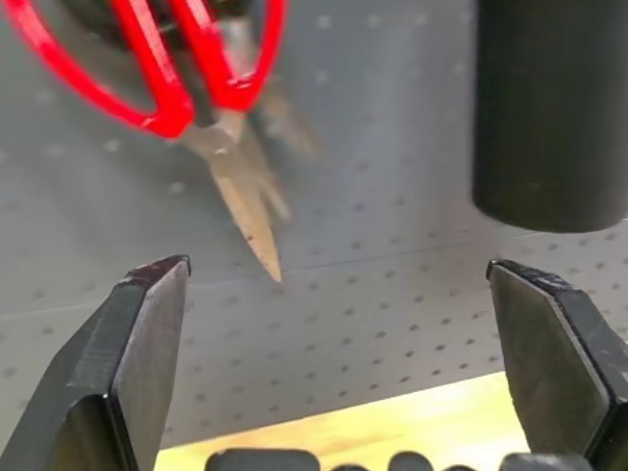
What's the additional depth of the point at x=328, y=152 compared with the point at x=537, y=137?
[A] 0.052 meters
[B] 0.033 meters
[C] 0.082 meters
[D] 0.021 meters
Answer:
C
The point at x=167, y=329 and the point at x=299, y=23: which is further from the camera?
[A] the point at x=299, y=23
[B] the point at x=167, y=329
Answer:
A
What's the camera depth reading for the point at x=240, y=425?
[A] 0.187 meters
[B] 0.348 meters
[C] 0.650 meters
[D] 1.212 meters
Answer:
B
